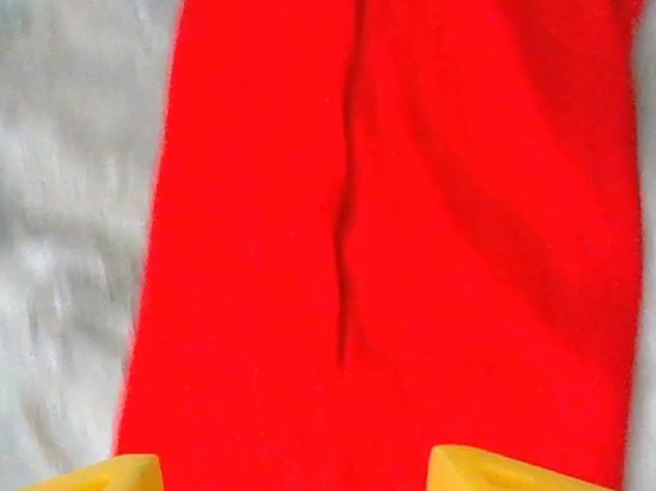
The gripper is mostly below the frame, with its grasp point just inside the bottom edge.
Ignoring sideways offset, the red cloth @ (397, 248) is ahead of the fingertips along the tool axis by 6.5 in.
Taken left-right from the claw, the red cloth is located 1.7 in to the right.
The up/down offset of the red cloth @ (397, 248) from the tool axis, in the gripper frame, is 1.8 in down.
